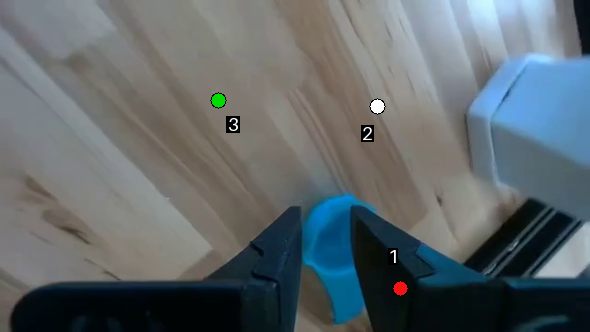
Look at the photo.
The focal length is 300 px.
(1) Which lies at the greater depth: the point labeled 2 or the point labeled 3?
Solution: The point labeled 2.
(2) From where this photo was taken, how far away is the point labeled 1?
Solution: 6.6 centimeters.
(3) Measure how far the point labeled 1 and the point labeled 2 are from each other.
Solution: 19.9 centimeters.
